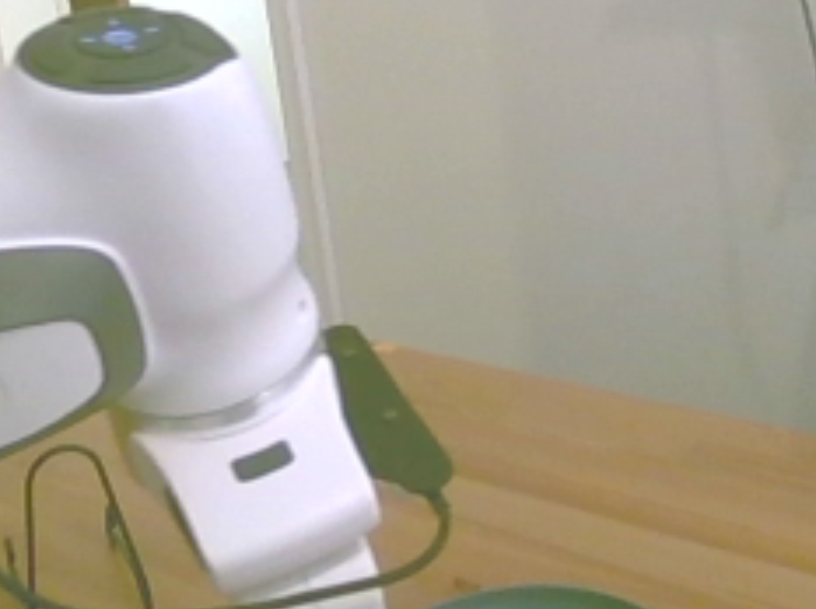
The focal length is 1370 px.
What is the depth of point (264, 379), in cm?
48.7
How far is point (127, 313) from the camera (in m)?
0.45
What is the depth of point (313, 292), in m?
0.51
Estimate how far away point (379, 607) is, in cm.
48.4
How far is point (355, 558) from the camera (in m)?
0.48
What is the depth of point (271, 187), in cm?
46.5
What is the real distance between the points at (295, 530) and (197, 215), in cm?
11.5
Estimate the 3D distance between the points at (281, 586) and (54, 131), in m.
0.18
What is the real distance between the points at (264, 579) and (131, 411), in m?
0.08
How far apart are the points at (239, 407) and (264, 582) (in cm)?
6.1
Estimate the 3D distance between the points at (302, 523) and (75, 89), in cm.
16.7
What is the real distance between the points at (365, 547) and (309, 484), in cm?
3.2
